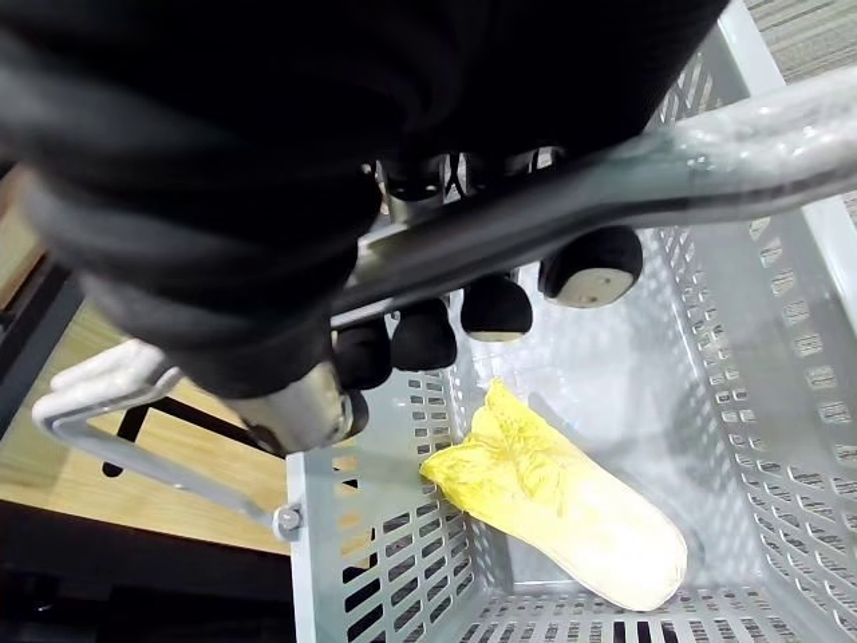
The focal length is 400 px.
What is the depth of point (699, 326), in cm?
30.3
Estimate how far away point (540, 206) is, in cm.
7.6
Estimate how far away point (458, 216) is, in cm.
8.0
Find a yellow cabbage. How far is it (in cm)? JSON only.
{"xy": [563, 501], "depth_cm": 28.8}
